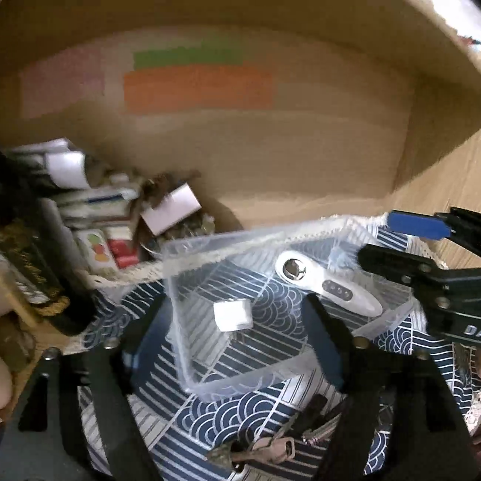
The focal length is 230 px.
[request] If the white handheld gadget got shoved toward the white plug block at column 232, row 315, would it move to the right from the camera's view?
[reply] no
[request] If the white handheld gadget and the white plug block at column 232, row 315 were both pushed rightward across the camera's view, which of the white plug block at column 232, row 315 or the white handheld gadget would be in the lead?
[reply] the white handheld gadget
